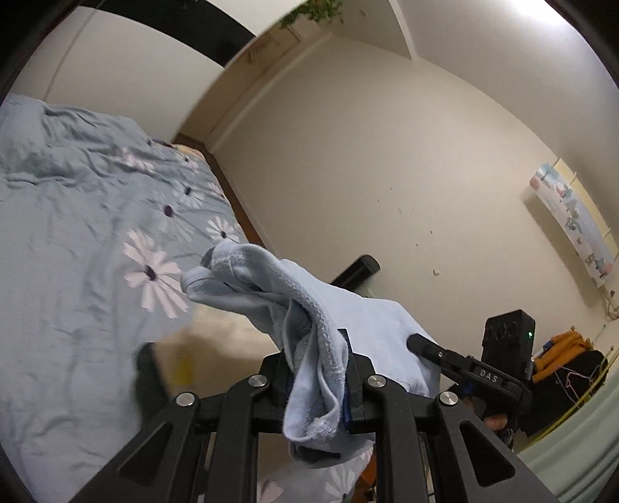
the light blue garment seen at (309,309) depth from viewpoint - 0.09m.
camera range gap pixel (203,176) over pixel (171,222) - 0.32m.
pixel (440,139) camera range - 1.45m.
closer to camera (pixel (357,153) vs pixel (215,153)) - Pixel (357,153).
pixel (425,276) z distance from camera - 1.53m.
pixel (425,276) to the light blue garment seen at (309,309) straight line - 1.63m.
